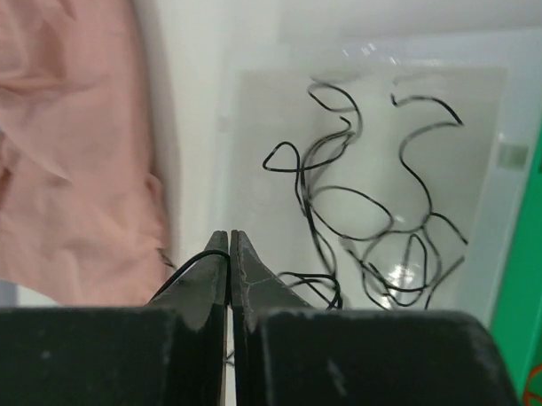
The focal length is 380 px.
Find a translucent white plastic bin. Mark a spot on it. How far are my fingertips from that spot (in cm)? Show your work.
Where the fingertips would meet: pixel (229, 237), depth ~ 15.0 cm
Translucent white plastic bin: pixel (487, 71), depth ~ 11.6 cm
Ahead = object depth - fingertip depth = 11.6 - 15.0 = -3.4 cm
Right of the fingertips ~ 7.9 cm
Down from the fingertips ~ -5.4 cm
Distance = sqrt(ahead**2 + right**2 + down**2) = sqrt((-3.4)**2 + 7.9**2 + (-5.4)**2) = 10.2 cm
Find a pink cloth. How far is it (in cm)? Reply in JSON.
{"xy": [71, 210], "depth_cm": 41.0}
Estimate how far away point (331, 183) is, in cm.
22.9
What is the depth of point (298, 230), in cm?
24.6
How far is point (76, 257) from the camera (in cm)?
39.8
